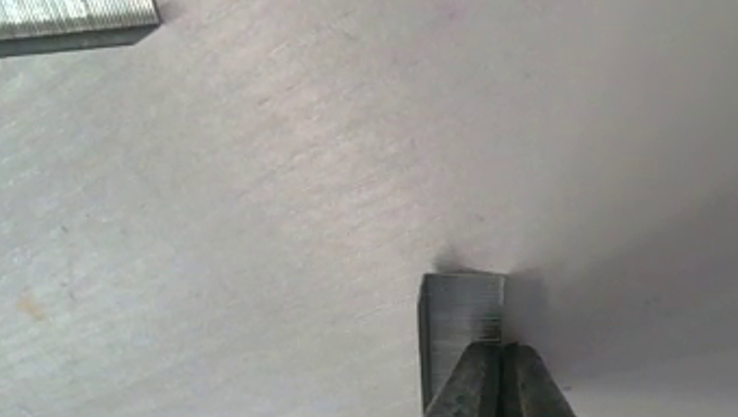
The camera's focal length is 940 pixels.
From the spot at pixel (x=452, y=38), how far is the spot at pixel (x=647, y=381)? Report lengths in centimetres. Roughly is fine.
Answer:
6
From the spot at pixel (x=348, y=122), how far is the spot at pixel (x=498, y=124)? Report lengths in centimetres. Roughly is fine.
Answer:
2
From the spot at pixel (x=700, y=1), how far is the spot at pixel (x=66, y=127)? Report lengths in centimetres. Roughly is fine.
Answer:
10
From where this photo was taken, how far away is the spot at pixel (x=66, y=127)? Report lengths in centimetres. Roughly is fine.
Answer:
15
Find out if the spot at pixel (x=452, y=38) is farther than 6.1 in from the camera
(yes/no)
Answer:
No.
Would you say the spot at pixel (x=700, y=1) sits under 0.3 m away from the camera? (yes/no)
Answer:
Yes.
